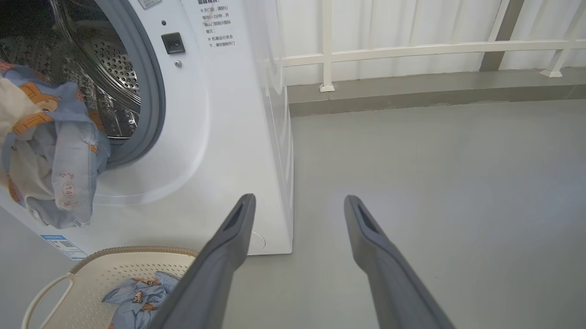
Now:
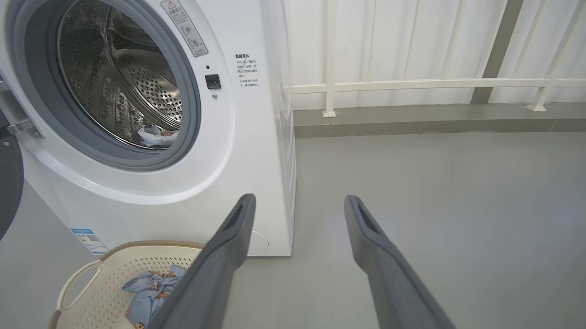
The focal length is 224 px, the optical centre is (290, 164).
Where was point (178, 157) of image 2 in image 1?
[146, 147]
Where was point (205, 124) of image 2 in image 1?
[171, 103]
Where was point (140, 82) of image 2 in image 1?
[106, 59]
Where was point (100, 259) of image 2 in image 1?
[72, 272]
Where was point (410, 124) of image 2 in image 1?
[417, 96]
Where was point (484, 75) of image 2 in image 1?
[497, 37]
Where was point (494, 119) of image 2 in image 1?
[507, 87]
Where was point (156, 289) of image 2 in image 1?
[140, 300]
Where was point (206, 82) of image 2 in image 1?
[165, 44]
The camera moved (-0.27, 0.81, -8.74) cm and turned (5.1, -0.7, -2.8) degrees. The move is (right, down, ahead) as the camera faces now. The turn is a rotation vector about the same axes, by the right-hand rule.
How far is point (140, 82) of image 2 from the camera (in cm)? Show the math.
Same point in image 1: (106, 59)
Lens distortion: too large to triangulate
Depth by eye ~ 73.7 cm
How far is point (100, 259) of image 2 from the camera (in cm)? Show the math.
Same point in image 1: (72, 272)
Lens distortion: too large to triangulate
Depth by eye ~ 47.6 cm
